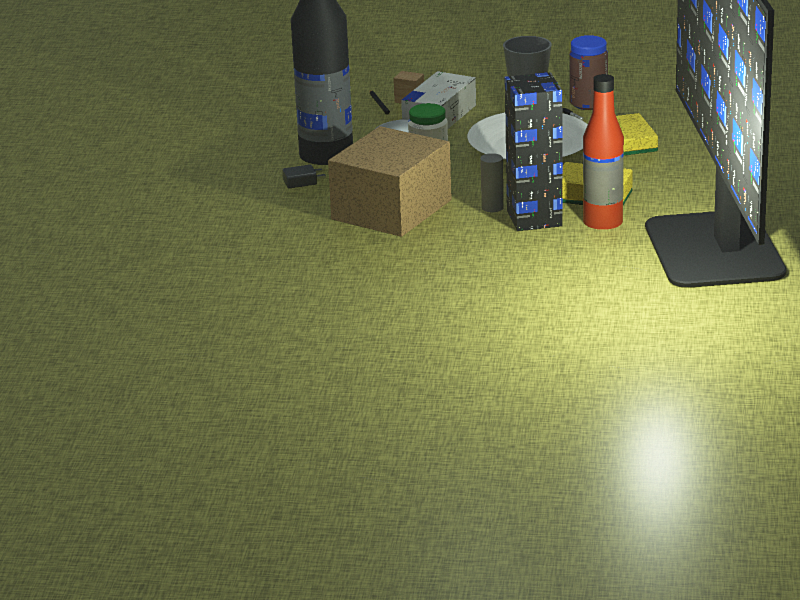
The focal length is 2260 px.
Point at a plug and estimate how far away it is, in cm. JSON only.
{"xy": [301, 176], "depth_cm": 353.2}
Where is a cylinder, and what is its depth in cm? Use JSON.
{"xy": [492, 182], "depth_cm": 341.3}
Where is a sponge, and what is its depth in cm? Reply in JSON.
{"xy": [637, 134], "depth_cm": 360.5}
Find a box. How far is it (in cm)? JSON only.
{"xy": [444, 95], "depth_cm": 371.4}
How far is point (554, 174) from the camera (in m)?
3.34
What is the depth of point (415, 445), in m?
2.85
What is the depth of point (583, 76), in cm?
373.5
